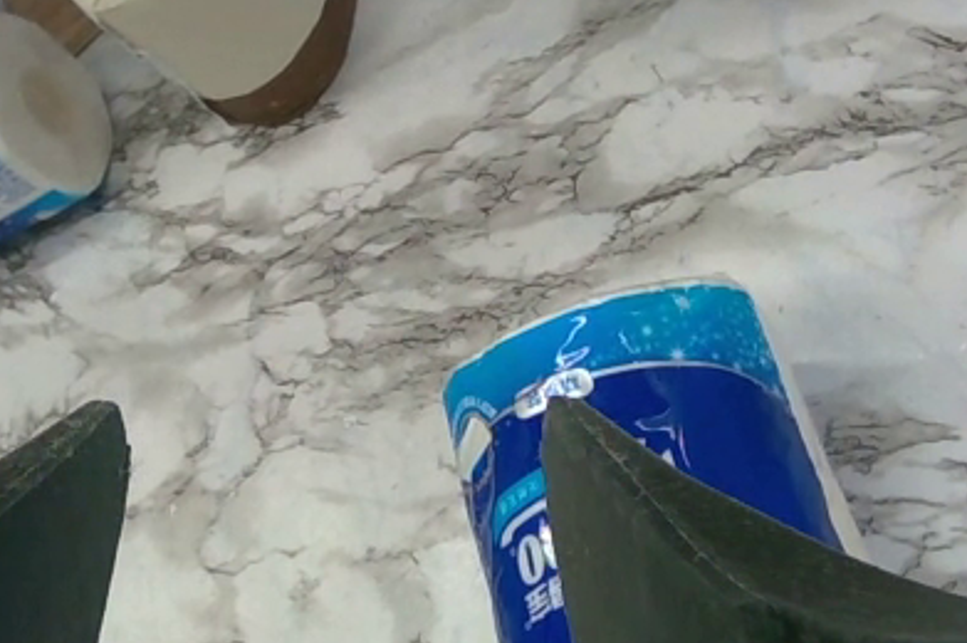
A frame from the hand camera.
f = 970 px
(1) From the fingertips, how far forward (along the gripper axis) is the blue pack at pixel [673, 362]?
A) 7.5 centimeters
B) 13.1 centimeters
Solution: A) 7.5 centimeters
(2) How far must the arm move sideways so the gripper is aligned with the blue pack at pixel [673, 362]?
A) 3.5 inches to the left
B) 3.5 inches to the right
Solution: B) 3.5 inches to the right
